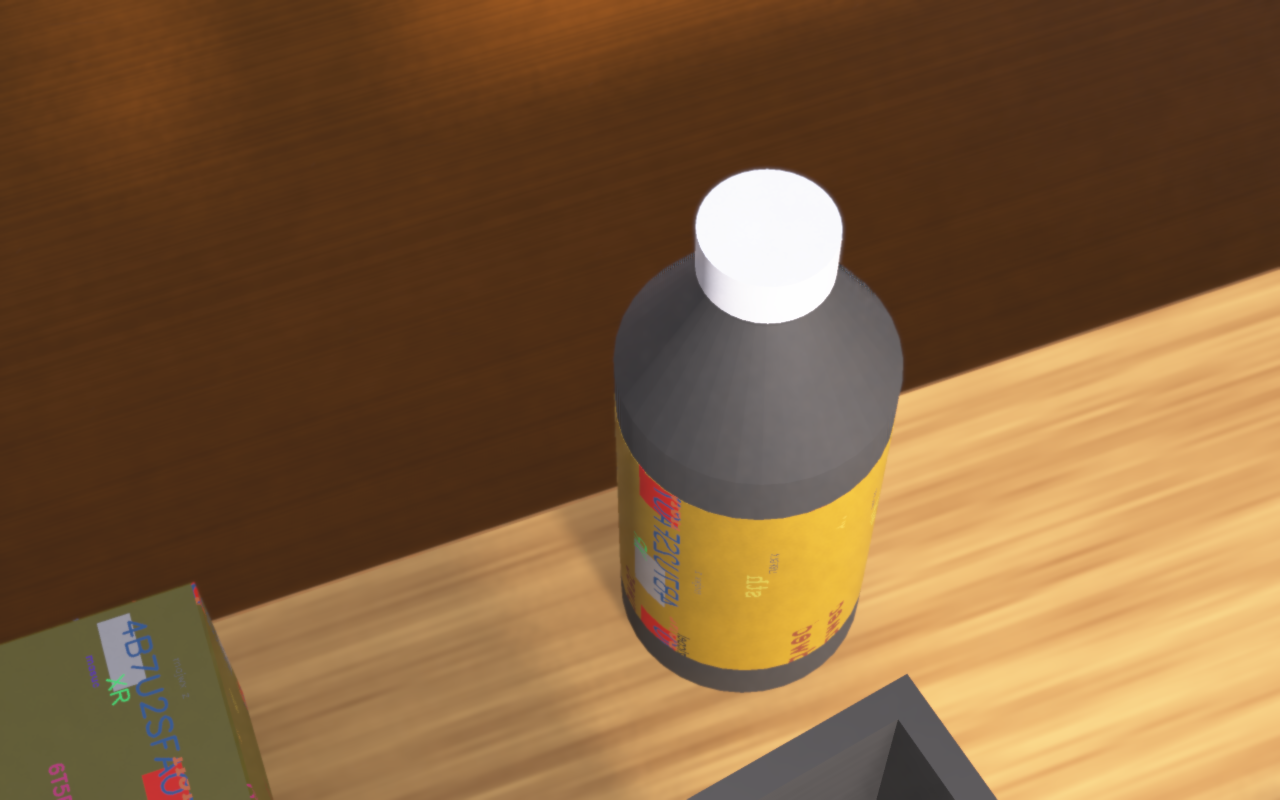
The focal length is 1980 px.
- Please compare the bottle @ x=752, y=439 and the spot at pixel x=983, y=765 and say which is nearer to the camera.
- the bottle @ x=752, y=439
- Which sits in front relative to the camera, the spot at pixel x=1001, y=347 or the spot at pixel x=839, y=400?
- the spot at pixel x=839, y=400
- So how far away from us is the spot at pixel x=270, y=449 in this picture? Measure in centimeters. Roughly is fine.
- 105cm
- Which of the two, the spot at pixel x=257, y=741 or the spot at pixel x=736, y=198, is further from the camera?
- the spot at pixel x=257, y=741
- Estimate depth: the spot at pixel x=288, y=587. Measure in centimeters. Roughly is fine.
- 118cm
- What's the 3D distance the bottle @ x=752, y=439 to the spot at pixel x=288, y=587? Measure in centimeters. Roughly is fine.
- 79cm
